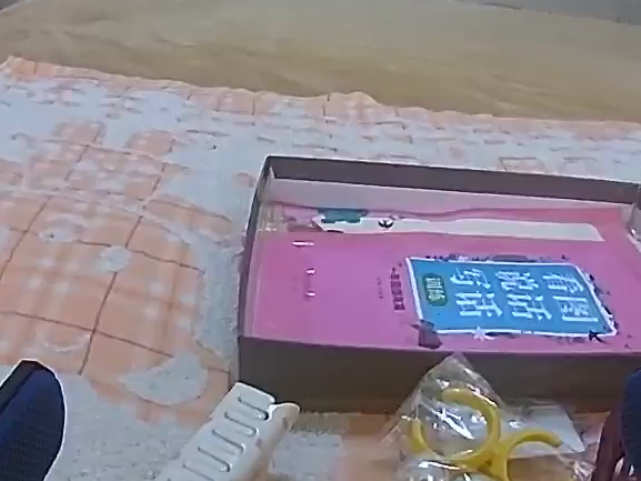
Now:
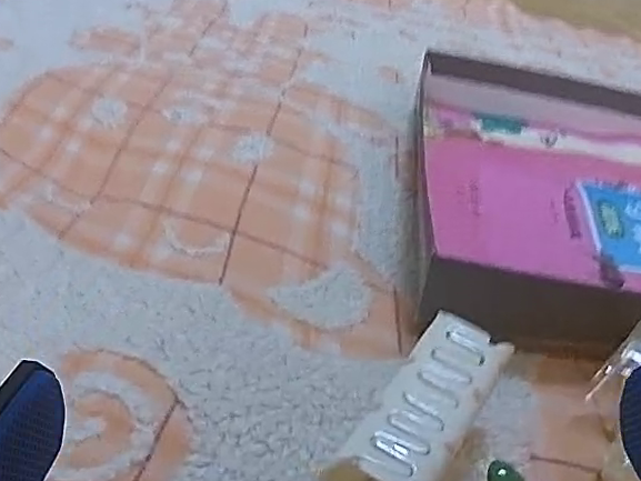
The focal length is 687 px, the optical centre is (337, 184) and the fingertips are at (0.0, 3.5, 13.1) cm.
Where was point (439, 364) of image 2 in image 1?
[230, 422]
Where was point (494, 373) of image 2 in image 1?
[280, 427]
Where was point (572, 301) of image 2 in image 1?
[385, 365]
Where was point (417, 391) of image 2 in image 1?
[210, 443]
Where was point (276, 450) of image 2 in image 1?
out of view
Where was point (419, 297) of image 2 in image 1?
[237, 373]
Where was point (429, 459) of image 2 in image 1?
out of view
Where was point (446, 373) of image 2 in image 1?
[234, 428]
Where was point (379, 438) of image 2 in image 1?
[174, 479]
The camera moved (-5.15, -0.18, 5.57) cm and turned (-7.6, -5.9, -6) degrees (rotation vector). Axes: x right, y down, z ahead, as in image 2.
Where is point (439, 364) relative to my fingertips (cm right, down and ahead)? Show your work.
Same point in image 1: (230, 422)
Lens distortion: too large to triangulate
Depth by eye: about 19.7 cm
Right of the camera: about 3.0 cm
Down from the camera: about 5.4 cm
From the fingertips = (right, down, depth) - fingertips = (3.0, 5.4, 19.7) - (0.0, 3.5, 13.1) = (3.0, 1.9, 6.6) cm
Between the fingers? no
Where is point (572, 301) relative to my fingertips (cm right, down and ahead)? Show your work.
Same point in image 1: (385, 365)
Lens distortion: too large to triangulate
Depth by eye: about 24.6 cm
Right of the camera: about 8.9 cm
Down from the camera: about 4.4 cm
From the fingertips = (right, down, depth) - fingertips = (8.9, 4.4, 24.6) - (0.0, 3.5, 13.1) = (8.9, 0.9, 11.5) cm
Between the fingers? no
